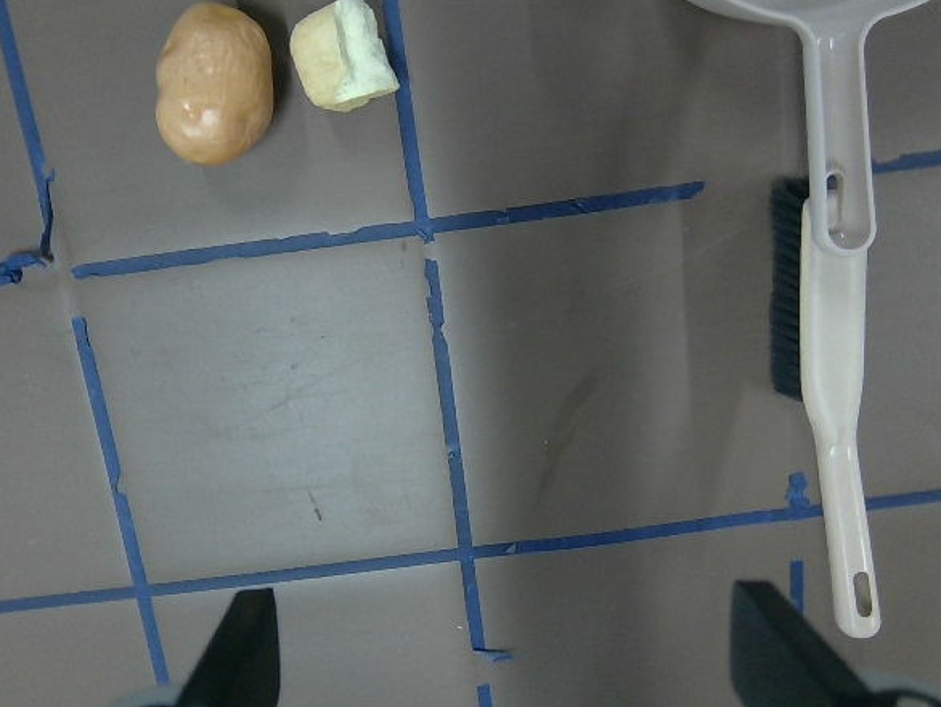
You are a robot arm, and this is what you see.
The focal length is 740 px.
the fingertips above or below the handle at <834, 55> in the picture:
below
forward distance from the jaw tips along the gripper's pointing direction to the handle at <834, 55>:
0.267 m
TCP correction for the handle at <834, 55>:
0.199 m right / 0.183 m up
